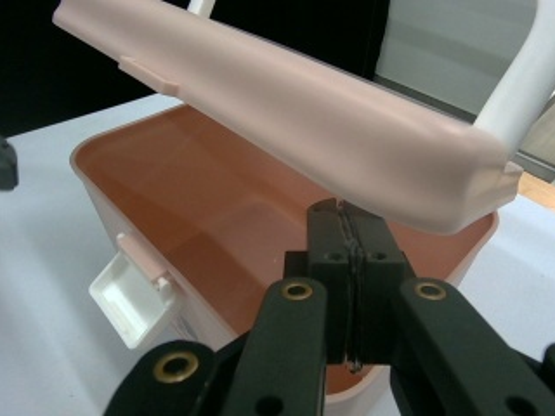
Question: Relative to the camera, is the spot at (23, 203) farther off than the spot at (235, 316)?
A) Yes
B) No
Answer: A

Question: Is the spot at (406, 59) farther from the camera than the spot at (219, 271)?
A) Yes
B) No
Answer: A

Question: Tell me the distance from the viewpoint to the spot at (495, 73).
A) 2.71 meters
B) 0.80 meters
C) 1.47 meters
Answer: C

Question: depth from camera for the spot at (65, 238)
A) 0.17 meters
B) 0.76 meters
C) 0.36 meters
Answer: C

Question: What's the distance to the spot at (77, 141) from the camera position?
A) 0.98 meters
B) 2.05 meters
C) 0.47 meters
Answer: C

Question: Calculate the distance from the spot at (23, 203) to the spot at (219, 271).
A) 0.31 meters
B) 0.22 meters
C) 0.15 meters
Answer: B

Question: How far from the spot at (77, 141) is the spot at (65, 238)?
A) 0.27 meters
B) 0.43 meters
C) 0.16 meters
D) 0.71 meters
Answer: C

